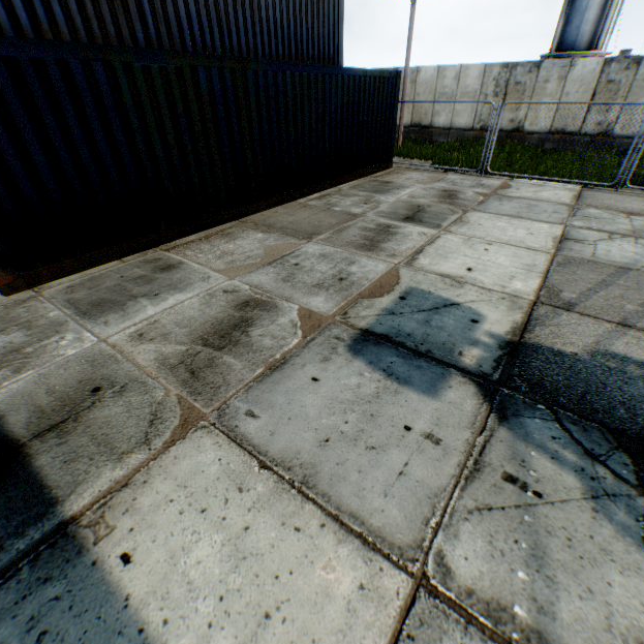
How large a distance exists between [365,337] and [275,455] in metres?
1.80

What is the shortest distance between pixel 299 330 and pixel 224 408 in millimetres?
1381

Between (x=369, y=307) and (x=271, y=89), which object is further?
(x=271, y=89)

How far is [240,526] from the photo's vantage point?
226 centimetres

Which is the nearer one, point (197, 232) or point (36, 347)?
point (36, 347)

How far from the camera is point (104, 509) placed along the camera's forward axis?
2.37 m

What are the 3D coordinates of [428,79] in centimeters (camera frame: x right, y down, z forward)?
(592, -1348, 1821)

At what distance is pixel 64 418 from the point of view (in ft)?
9.98

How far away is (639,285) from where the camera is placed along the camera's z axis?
16.2 ft

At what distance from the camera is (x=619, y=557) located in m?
2.07

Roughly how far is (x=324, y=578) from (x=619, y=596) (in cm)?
172

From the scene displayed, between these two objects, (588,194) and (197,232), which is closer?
(197,232)

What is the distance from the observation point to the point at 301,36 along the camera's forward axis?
10.5 metres

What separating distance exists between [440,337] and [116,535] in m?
3.51

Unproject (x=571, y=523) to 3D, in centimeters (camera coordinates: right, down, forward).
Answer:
(170, 137, 224)

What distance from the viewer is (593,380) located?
10.9 feet

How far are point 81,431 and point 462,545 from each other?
3150 millimetres

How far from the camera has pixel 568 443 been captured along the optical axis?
274cm

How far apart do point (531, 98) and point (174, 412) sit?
828 inches

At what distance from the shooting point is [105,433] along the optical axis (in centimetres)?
290

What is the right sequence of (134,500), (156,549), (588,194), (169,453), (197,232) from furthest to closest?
1. (588,194)
2. (197,232)
3. (169,453)
4. (134,500)
5. (156,549)

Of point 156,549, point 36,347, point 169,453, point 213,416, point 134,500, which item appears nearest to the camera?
point 156,549

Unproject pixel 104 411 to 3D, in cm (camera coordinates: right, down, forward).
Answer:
(-201, 83, 309)
